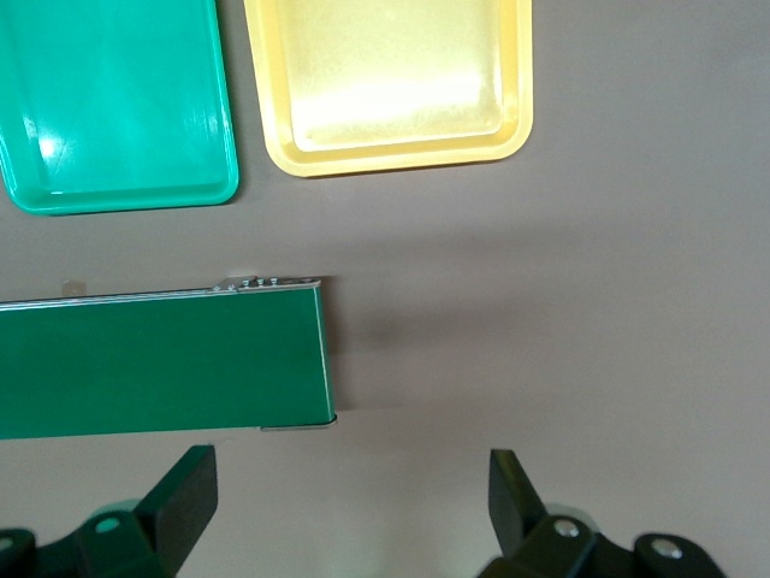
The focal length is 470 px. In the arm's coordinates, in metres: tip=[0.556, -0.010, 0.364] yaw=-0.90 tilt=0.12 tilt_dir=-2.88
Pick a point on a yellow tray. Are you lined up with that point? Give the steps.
Yellow tray: at (373, 84)
Going straight down, the gripper lands at: (391, 269)
Offset right in the image ≈ -0.016 m
Offset up in the image ≈ 0.193 m
Image right, in the arm's axes = (cos(yaw), sin(yaw)) = (cos(-0.90), sin(-0.90)) = (0.622, -0.783)
Image up, in the arm's axes = (-sin(yaw), cos(yaw)) = (0.783, 0.622)
Move = offset right · image right + offset up · image up = -0.016 · (0.622, -0.783) + 0.193 · (0.783, 0.622) = (0.141, 0.133) m
New position = tip + move = (0.556, -0.010) + (0.141, 0.133) = (0.697, 0.123) m
Length of the move = √(0.141² + 0.133²) = 0.194 m
Lined up (within 0.02 m)? 0.194 ≥ 0.02, so no
